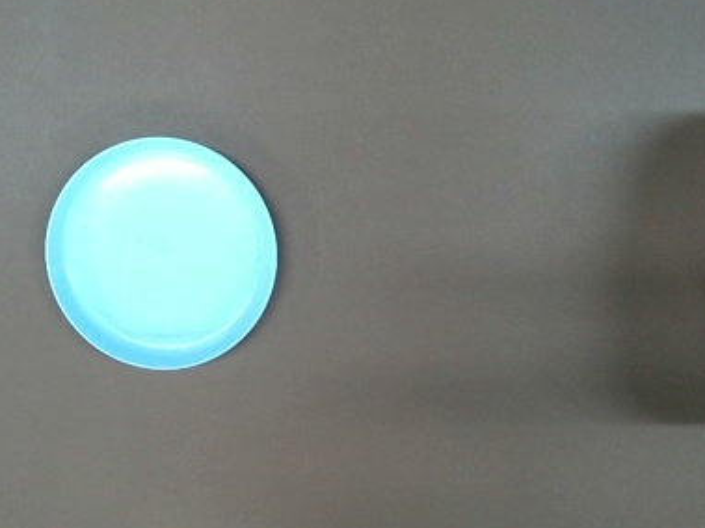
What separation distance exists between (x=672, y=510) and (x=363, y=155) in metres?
0.412

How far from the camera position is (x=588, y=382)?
0.624 m

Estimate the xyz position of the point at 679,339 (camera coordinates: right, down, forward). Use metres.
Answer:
(0.273, 0.064, 0.626)

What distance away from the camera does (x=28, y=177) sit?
57.1 cm

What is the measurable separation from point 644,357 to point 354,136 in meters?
0.306

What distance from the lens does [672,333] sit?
2.051 feet

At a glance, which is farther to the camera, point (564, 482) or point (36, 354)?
point (564, 482)

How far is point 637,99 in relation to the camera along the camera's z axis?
0.603 metres

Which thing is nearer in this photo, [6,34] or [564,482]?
[6,34]

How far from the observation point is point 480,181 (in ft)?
1.969

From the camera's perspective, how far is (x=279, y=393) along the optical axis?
1.983 ft

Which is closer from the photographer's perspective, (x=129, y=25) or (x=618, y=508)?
(x=129, y=25)

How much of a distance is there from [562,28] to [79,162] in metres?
0.396

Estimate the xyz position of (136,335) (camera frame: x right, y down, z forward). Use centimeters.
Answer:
(-18.0, 6.0, 58.6)

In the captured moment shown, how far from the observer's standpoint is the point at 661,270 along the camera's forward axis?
0.619 m

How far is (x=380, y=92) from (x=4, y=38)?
29.9cm

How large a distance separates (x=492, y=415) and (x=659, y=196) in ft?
0.736

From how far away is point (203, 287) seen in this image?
0.585m

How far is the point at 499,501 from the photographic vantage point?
2.065ft

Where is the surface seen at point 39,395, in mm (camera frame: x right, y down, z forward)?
(-268, 112, 588)

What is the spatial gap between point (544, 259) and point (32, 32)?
448mm
